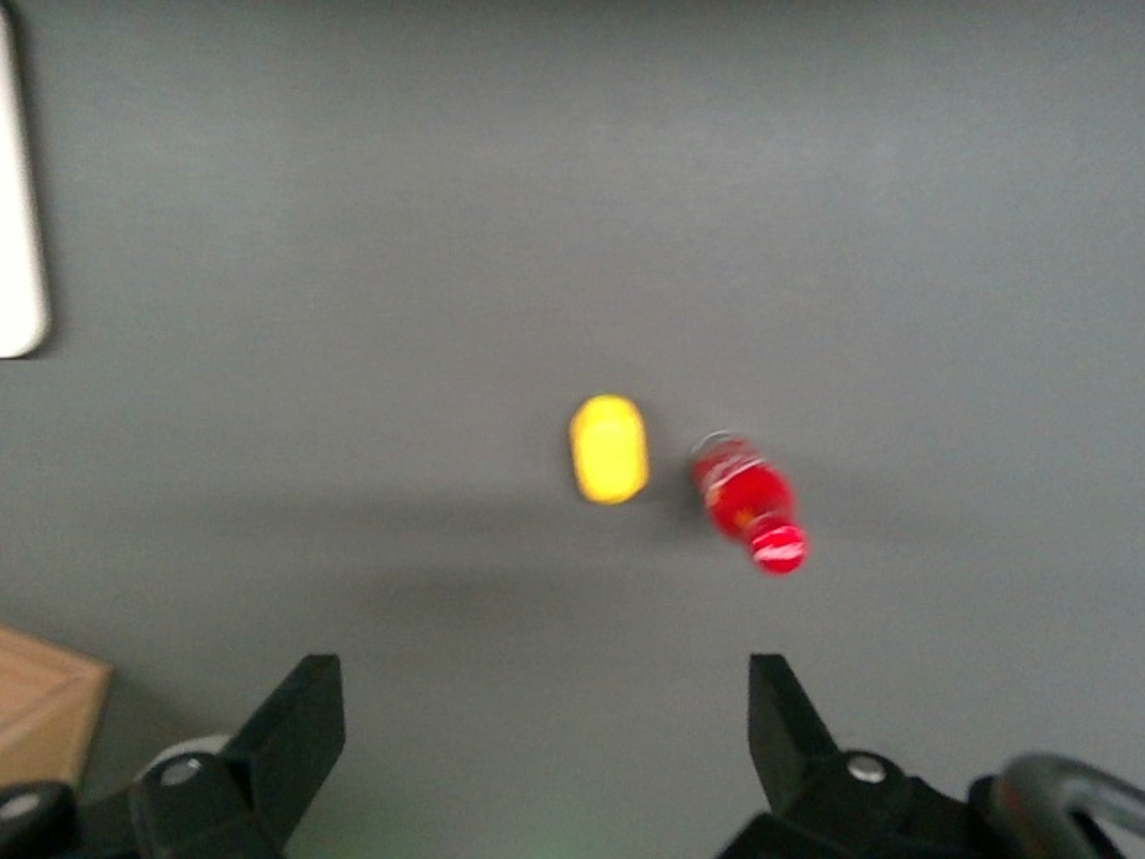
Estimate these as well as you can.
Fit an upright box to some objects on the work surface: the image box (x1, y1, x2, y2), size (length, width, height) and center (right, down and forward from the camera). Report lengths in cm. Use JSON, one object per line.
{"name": "red bottle", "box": [692, 433, 809, 574], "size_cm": [4.3, 4.0, 18.5], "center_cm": [10.4, 3.3, 43.8]}
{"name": "yellow block", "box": [569, 394, 649, 505], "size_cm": [7.6, 5.2, 4.6], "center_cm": [2.7, 1.2, 50.7]}

